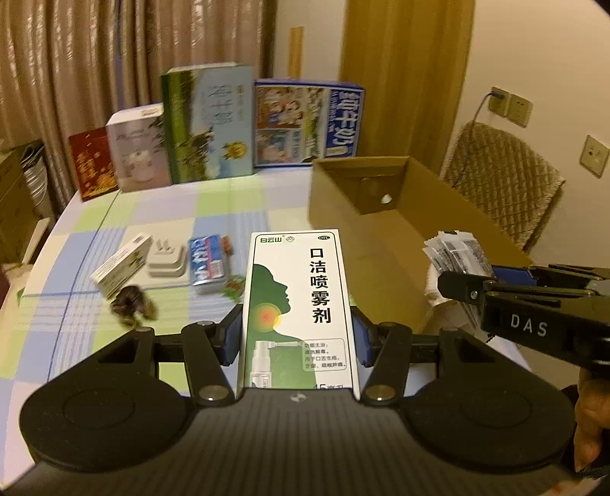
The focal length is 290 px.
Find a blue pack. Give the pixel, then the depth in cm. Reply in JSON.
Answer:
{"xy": [206, 260], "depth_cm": 39.7}

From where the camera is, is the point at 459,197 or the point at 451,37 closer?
the point at 459,197

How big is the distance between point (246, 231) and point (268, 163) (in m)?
0.267

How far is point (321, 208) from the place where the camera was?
0.459 m

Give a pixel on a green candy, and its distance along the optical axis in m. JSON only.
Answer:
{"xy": [235, 288], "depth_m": 0.397}

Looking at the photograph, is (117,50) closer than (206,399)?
No

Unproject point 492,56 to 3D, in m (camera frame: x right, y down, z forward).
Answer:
(0.643, -0.611, 0.620)

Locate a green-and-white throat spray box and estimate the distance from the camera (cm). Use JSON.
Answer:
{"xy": [299, 305], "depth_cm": 13.2}

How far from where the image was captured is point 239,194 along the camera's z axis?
0.610 m

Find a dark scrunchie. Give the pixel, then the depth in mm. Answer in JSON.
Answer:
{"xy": [132, 307], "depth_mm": 329}

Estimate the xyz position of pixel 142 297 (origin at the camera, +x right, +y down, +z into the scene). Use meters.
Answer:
(-0.208, 0.075, 0.336)

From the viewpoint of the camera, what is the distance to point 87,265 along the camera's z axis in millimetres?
404

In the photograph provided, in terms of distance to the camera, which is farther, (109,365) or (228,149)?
(228,149)

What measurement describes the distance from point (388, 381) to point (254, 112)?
62.0cm

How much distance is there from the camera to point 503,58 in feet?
1.920

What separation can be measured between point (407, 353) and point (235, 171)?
640mm

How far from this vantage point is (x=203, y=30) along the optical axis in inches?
41.15

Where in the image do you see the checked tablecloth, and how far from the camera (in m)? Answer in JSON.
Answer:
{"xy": [229, 202], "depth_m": 0.579}

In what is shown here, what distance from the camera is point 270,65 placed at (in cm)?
128.8

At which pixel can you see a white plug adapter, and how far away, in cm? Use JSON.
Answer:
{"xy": [168, 261], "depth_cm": 39.9}

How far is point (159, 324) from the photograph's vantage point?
1.126 ft

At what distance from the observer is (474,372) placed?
0.059 meters

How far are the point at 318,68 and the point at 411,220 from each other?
590 mm
